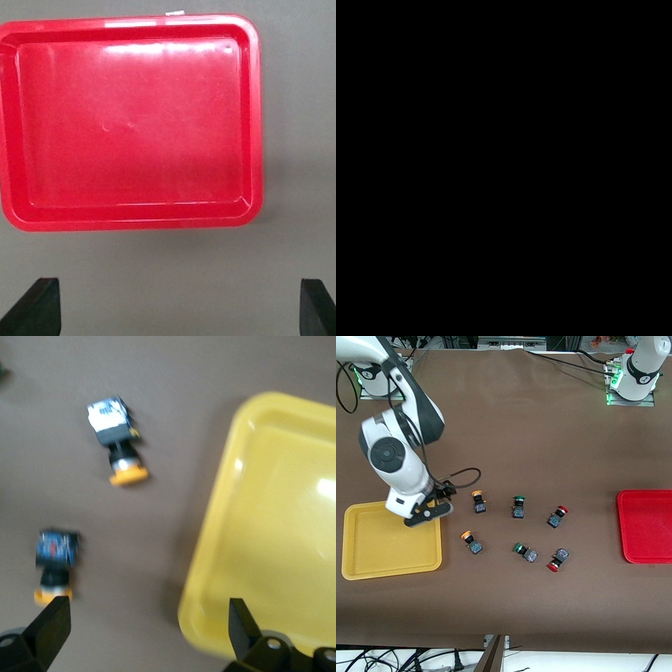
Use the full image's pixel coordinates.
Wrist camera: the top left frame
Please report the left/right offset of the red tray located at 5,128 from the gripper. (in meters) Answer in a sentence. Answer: Taken left-right from the claw, the red tray located at 5,128 is located 0.240 m left.
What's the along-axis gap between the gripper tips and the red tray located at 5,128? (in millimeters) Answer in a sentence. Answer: For the fingertips to be even with the red tray located at 5,128, the arm must advance 342 mm.
